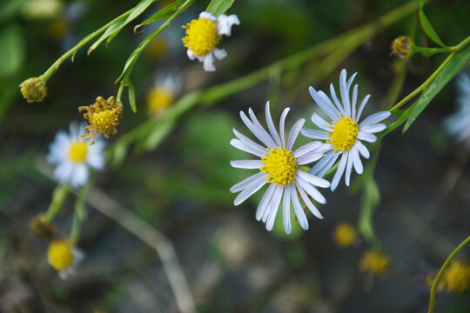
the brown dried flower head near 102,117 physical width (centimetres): 1.2
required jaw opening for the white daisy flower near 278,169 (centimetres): 3.3
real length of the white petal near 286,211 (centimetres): 1.1
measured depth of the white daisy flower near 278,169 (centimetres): 16.5
